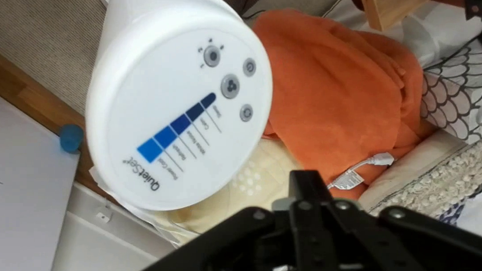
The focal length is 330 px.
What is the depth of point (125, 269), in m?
1.211
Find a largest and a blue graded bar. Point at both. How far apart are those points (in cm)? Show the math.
Largest: pixel (230, 86), depth: about 21.7 cm
Blue graded bar: pixel (176, 127), depth: about 20.1 cm
Difference in the image plane: about 4.4 cm
Depth difference = 21.7 - 20.1 = 1.6 cm
Distance = sqrt(difference in the image plane^2 + depth difference^2) = sqrt(4.4^2 + 1.6^2) = 4.7 cm
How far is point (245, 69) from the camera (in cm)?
22.3
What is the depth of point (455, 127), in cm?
59.3
